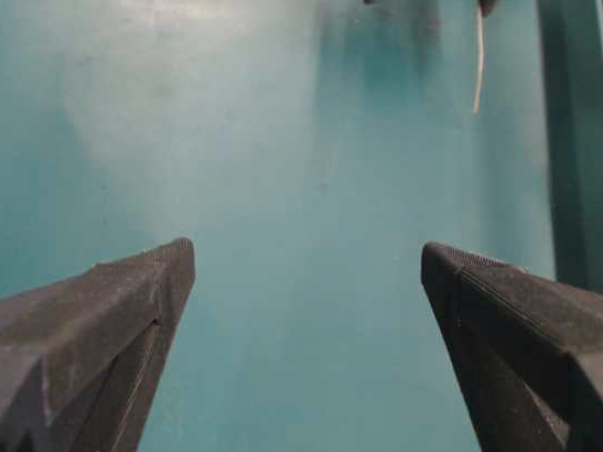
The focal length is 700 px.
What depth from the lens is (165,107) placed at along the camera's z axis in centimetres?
32.3

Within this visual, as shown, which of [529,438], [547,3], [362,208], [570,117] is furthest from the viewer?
[547,3]

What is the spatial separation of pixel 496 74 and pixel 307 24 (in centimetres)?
9.9

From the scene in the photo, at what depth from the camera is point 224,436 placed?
0.824ft

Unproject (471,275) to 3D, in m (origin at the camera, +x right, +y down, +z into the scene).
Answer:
(0.033, 0.009, 0.136)

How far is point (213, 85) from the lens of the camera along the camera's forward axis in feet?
1.09

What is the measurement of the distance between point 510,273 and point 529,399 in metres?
0.02

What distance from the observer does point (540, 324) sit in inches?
4.22

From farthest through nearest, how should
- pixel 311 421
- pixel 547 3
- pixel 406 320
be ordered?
1. pixel 547 3
2. pixel 406 320
3. pixel 311 421

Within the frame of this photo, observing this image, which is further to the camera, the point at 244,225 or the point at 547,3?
the point at 547,3

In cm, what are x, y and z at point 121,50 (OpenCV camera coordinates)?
(-8.7, -8.6, 33.9)

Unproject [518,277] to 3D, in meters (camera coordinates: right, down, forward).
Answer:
(0.040, 0.009, 0.130)

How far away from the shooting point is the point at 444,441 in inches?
10.07

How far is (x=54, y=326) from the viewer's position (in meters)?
0.10

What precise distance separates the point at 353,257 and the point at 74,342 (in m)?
0.20

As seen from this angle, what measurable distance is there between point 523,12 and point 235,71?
160 millimetres

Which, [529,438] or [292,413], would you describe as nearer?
[529,438]

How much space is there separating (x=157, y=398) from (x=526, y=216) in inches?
6.82

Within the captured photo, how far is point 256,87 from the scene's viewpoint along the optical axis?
13.13 inches

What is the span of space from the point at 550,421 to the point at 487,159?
21.2 centimetres

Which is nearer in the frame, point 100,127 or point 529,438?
point 529,438

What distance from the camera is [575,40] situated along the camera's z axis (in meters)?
0.37

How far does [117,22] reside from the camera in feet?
1.14
